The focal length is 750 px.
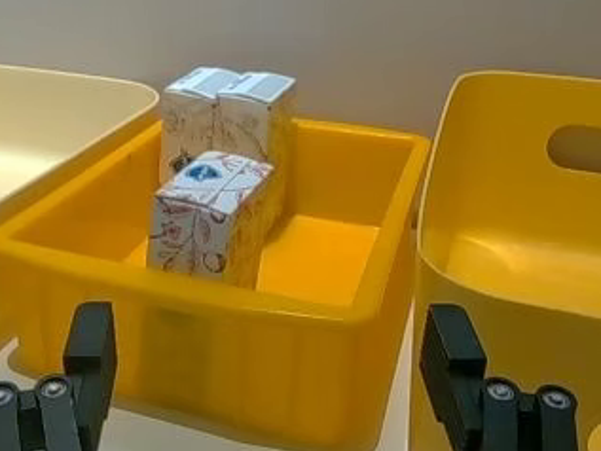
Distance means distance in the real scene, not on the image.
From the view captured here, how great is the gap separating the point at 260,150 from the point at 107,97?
6.90 inches

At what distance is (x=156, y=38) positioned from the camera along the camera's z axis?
0.54m

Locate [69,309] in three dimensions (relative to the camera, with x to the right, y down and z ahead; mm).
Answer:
(-103, 38, 325)

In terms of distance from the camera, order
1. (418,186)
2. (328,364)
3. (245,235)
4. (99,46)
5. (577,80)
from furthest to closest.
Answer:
1. (99,46)
2. (577,80)
3. (418,186)
4. (245,235)
5. (328,364)

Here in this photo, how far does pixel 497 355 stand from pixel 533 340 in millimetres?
12

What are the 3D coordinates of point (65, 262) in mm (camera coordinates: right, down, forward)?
(-102, 16, 317)

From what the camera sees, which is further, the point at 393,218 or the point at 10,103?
the point at 10,103

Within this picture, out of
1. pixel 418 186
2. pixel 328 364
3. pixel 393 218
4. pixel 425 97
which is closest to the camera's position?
pixel 328 364

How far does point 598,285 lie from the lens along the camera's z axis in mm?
481

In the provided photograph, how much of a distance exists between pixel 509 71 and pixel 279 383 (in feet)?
0.90

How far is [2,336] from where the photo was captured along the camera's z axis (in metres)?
0.38

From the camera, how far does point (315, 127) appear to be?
1.673 ft

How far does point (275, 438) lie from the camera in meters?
0.33

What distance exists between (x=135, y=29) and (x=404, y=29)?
0.20 metres

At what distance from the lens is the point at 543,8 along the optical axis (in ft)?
1.52

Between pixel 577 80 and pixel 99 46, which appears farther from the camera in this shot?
pixel 99 46

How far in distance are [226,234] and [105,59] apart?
0.31 m

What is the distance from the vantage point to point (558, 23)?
0.47 m

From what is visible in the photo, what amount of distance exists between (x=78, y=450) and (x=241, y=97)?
0.33 meters

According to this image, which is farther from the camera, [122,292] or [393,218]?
[393,218]

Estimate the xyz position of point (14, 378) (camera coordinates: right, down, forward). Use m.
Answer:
(-0.139, 0.074, 0.353)

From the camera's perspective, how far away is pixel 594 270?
49.5cm

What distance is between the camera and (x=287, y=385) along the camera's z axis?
31.7 cm
